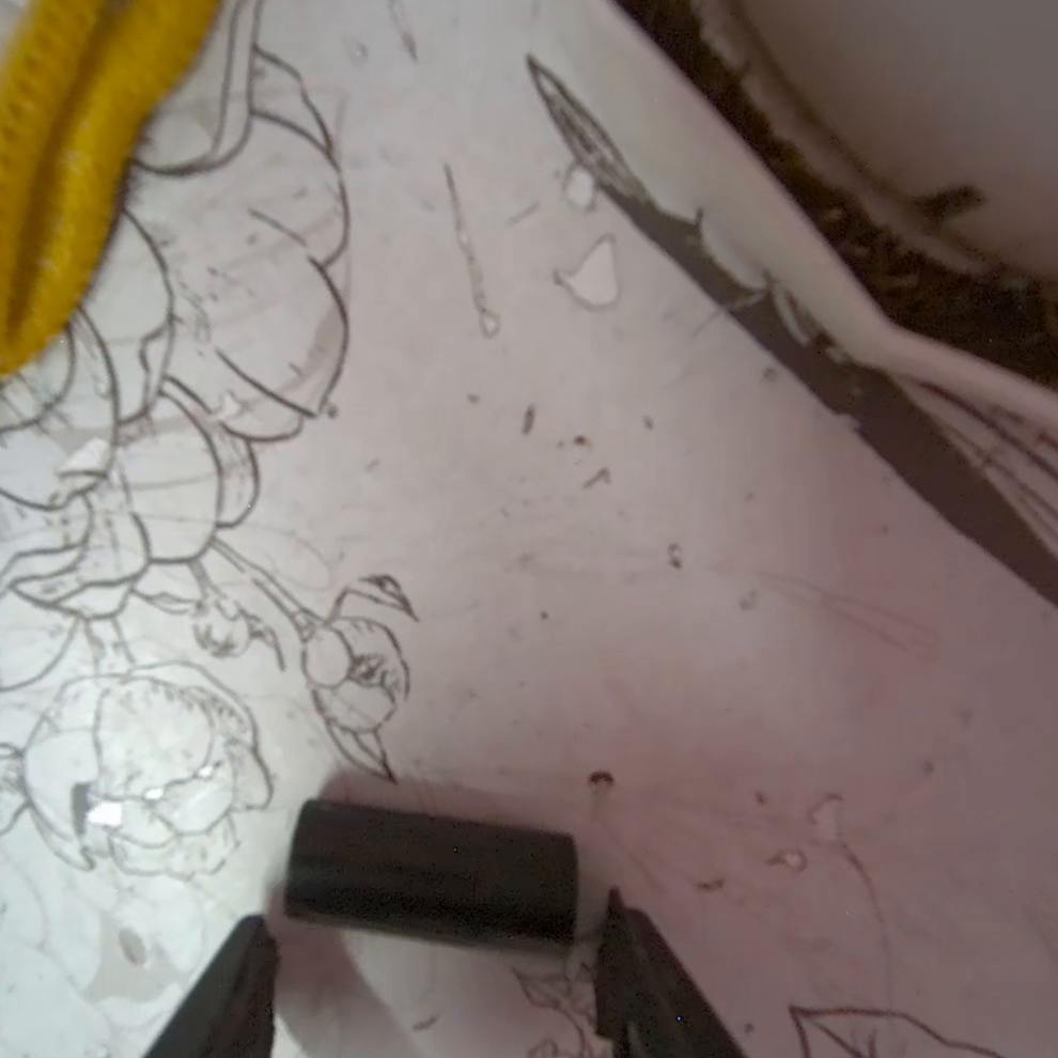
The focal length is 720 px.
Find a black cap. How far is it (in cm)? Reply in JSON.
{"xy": [433, 885], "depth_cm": 8.8}
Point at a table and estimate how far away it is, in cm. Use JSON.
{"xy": [871, 701], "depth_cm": 9.2}
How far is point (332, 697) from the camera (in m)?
0.094
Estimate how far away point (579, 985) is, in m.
0.098
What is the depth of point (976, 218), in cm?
7.3
